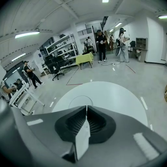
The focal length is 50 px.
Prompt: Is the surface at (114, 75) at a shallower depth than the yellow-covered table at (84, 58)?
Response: Yes.

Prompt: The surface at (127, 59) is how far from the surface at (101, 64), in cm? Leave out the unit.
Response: 142.5

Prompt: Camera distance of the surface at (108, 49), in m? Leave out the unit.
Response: 4.003

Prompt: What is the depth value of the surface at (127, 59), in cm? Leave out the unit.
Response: 182.6

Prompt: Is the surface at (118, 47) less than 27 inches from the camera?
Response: No.

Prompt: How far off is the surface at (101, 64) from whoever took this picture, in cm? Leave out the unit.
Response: 240.8

